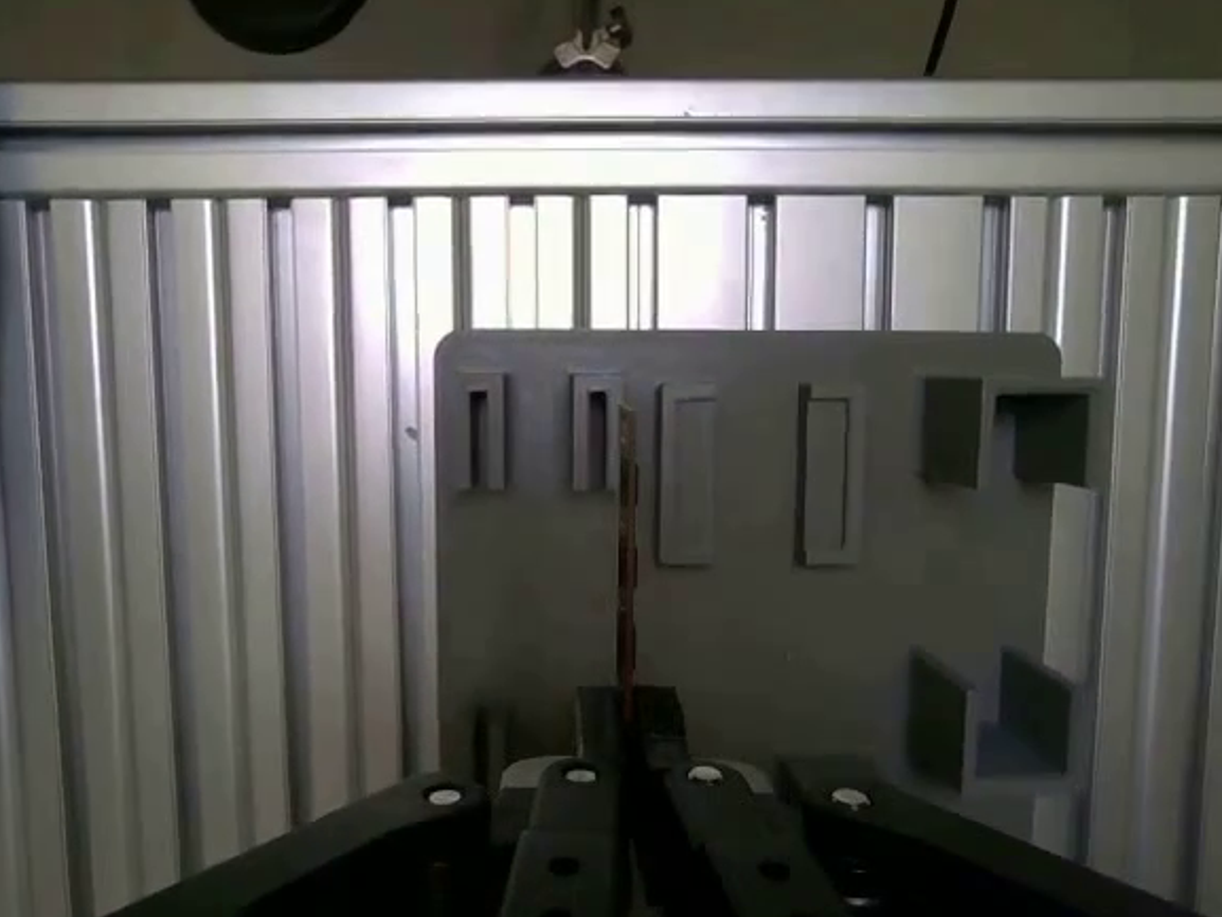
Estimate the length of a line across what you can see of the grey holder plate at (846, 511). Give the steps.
True size ≈ 20.5 cm
Edges: (438, 568), (1046, 583)
Size in pixels = √((1046 − 438)² + (583 − 568)²) = 608 px
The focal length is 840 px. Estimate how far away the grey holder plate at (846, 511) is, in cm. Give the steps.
Distance = focal length × true size ÷ size in pixels = 840 × 20.5 ÷ 608 = 28.3 cm
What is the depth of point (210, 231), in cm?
27.4
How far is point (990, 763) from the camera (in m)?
0.258
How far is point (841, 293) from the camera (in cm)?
27.7
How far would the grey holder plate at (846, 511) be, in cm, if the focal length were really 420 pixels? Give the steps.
Distance = focal length × true size ÷ size in pixels = 420 × 20.5 ÷ 608 = 14.2 cm
